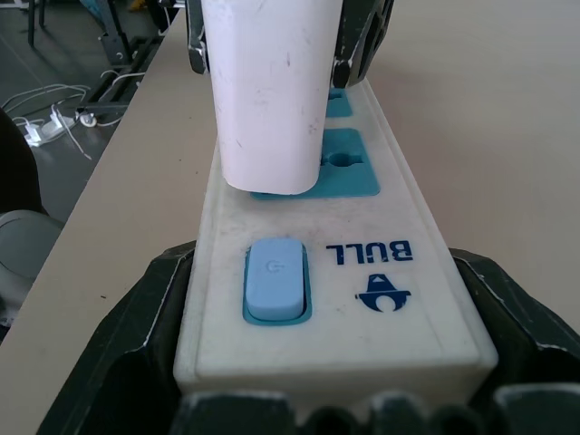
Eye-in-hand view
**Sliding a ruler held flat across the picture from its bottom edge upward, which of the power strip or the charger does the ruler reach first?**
the power strip

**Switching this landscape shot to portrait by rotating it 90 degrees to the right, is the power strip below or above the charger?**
below

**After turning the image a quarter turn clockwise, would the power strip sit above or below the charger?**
below

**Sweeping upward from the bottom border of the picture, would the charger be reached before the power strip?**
no

